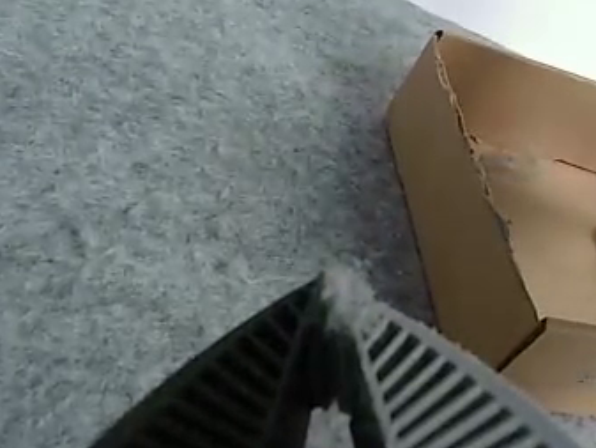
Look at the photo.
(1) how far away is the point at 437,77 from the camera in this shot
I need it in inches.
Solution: It's about 13.1 in away.
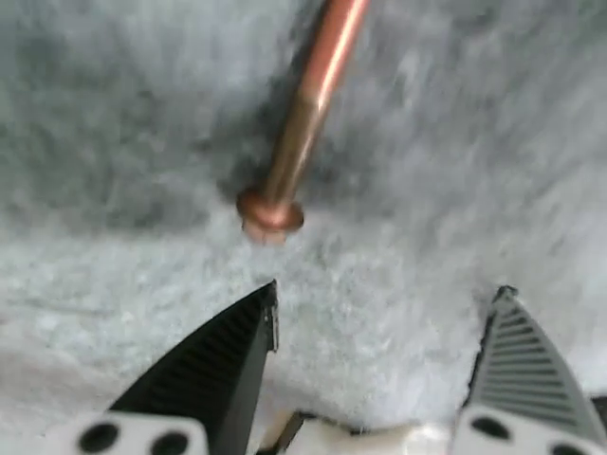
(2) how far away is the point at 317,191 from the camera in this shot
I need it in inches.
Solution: It's about 5.4 in away.
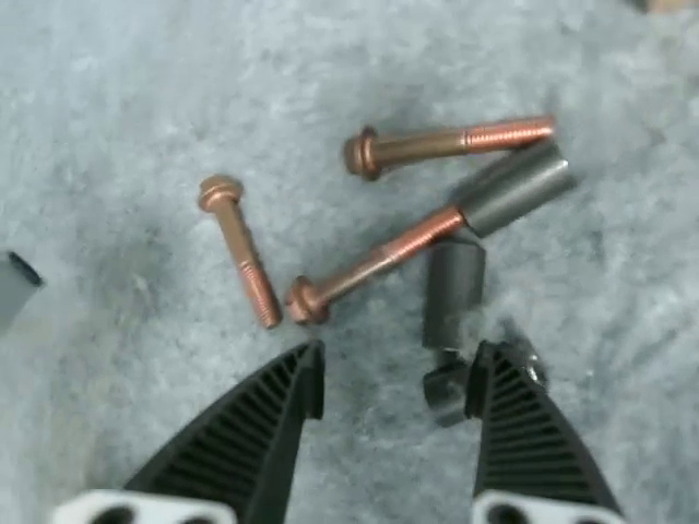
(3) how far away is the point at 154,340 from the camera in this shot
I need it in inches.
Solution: It's about 9.4 in away.
